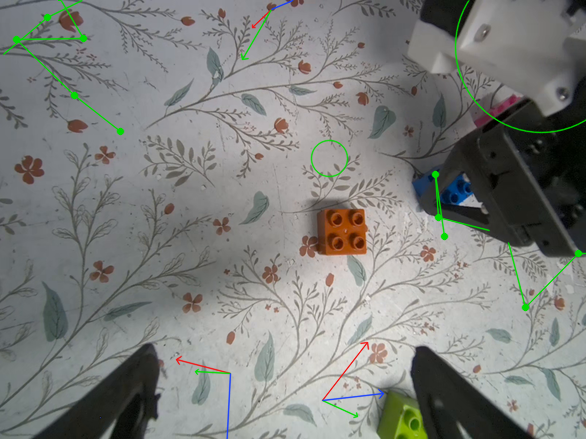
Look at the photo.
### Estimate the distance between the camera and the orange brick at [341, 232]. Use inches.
7.0 inches

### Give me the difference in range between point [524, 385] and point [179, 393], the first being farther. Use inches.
1.9 inches

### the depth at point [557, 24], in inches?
4.1 inches

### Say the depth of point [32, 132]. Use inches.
6.5 inches

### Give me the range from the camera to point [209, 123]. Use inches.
7.4 inches

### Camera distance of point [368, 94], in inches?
8.5 inches

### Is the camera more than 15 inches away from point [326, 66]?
No

